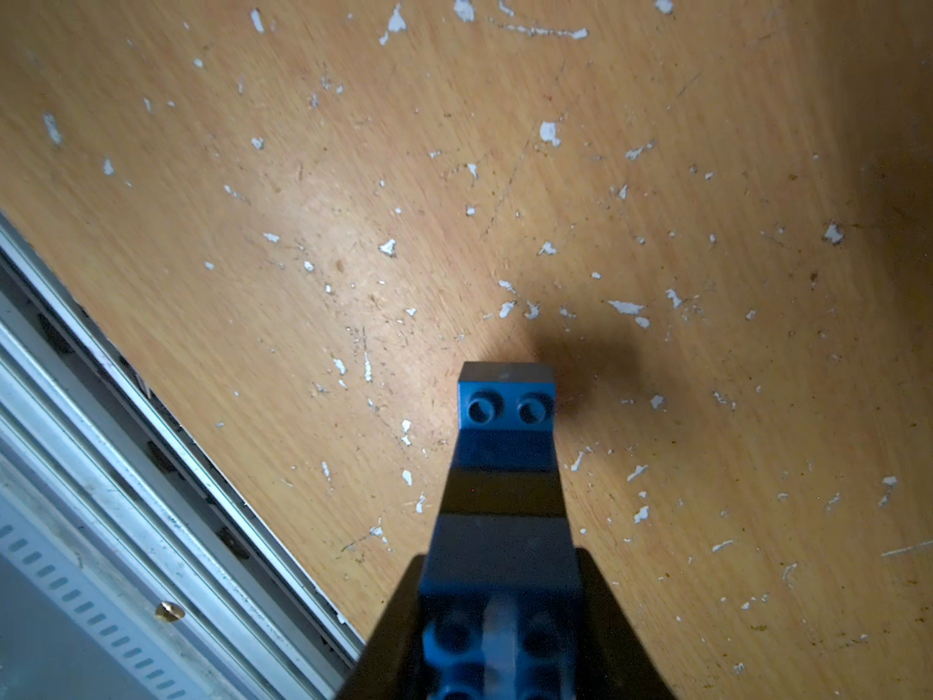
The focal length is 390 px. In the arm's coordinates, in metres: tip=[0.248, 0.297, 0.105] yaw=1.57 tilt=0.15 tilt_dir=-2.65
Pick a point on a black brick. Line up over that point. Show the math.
Black brick: at (503, 549)
Where the gripper would land: (489, 574)
Gap right in the image: about 0.003 m
Gap up in the image: about 0.015 m
Image right, in the arm's axes = (cos(yaw), sin(yaw)) = (cos(1.57), sin(1.57)) = (0.001, 1.000)
Image up, in the arm's axes = (-sin(yaw), cos(yaw)) = (-1.000, 0.001)
Move = gap right * image right + gap up * image up = 0.003 * (0.001, 1.000) + 0.015 * (-1.000, 0.001) = (-0.015, 0.003) m
Goal = tip + move = (0.248, 0.297) + (-0.015, 0.003) = (0.233, 0.300) m
Distance to move = sqrt((-0.015)^2 + 0.003^2) = 0.015 m
Lined up before the move (within 0.02 m)? 0.015 < 0.02, so yes
